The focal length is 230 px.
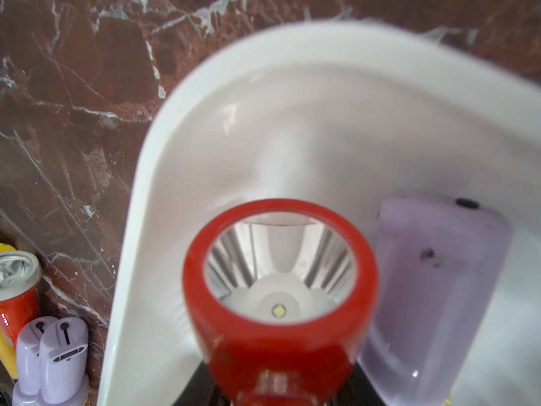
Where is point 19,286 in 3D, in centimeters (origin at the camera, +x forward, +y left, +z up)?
(22.0, 23.5, -7.3)

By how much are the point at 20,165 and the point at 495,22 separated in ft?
1.074

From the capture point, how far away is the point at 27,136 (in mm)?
192

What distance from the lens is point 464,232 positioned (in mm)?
64

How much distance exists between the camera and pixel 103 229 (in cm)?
18.9

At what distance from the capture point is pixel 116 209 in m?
0.176

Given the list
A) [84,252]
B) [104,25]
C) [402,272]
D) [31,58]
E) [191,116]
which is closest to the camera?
[191,116]

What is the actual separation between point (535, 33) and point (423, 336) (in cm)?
9.8

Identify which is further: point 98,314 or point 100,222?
point 98,314

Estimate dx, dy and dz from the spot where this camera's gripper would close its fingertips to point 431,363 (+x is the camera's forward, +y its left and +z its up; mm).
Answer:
(-18, -52, 0)

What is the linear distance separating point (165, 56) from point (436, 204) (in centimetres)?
14.2

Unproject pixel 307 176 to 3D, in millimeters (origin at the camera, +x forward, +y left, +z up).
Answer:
(109, -18, 12)

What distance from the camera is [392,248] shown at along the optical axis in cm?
7.6

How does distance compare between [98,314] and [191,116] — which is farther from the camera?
[98,314]

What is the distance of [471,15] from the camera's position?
0.076m

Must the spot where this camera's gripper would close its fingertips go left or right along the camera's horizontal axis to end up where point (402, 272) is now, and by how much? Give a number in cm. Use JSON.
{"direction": "right", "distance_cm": 4.0}

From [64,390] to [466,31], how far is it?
40.7 centimetres

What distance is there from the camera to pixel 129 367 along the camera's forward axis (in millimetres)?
118

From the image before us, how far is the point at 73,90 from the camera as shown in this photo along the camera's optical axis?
0.157 meters

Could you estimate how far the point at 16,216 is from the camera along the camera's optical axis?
238 mm

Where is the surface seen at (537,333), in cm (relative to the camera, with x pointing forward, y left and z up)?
(8.7, -10.5, -4.8)

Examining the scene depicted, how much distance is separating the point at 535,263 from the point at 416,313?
5.4 cm

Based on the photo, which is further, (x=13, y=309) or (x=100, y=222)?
(x=13, y=309)

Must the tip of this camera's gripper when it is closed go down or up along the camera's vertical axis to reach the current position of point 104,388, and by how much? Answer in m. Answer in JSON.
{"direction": "down", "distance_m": 0.031}

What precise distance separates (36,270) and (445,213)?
33.7 cm

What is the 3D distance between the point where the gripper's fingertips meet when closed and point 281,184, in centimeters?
6.3

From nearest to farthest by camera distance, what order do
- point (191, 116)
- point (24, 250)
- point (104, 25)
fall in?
1. point (191, 116)
2. point (104, 25)
3. point (24, 250)
